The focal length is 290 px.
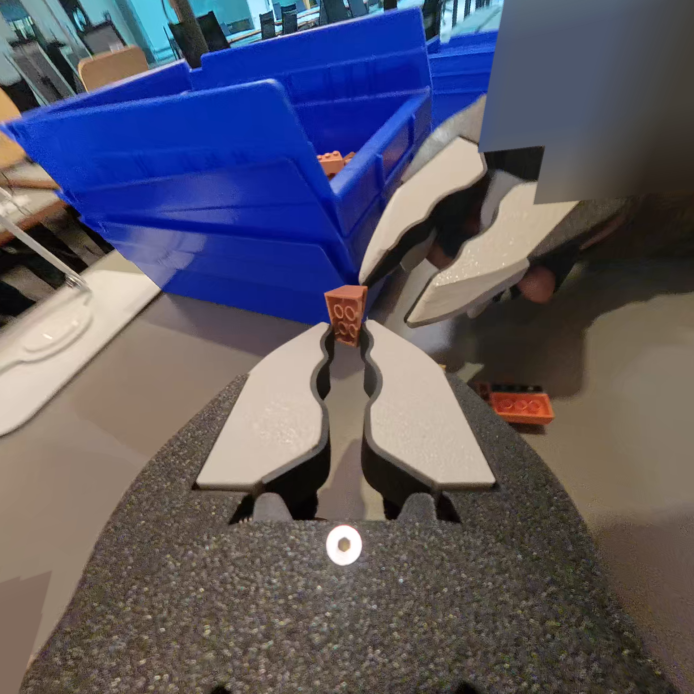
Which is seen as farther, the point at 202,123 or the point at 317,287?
the point at 317,287

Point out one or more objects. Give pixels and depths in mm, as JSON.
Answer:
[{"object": "orange brick", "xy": [522, 407], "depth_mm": 183}, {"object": "small brown brick", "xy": [346, 320], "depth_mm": 129}]

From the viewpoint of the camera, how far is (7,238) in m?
1.068

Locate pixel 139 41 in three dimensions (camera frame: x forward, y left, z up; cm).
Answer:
(481.3, 342.7, 505.2)

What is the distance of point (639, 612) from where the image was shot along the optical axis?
131 millimetres

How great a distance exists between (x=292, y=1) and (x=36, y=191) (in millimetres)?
6278

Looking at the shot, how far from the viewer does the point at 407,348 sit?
10.8 centimetres

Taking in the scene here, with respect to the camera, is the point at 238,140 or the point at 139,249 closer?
the point at 238,140

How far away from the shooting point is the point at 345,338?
0.136 meters

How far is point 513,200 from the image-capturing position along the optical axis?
132mm

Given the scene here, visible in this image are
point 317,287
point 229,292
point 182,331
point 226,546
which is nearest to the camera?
point 226,546

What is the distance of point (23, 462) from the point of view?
0.804 ft

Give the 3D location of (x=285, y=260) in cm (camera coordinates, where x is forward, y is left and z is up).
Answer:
(21.1, 4.4, 6.3)

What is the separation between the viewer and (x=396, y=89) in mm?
270

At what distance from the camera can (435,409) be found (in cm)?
8.2

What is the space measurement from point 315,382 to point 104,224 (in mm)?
312

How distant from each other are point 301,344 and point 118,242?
306mm

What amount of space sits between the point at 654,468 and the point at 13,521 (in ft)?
1.392
